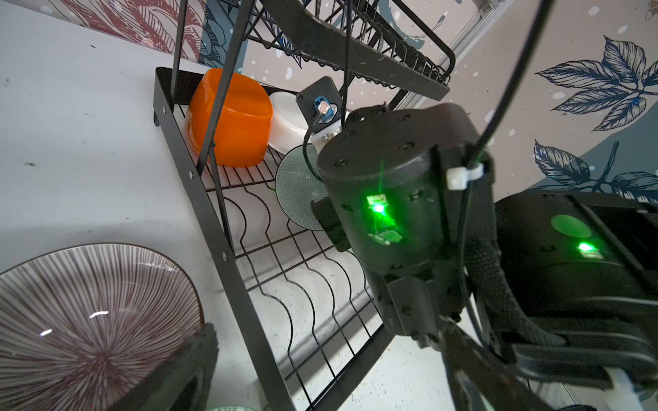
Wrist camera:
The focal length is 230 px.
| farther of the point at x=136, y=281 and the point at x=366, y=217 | The point at x=136, y=281. |
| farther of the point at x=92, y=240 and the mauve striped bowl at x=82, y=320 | The point at x=92, y=240. |
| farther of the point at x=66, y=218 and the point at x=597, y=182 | The point at x=597, y=182. |
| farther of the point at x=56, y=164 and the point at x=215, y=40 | The point at x=215, y=40. |
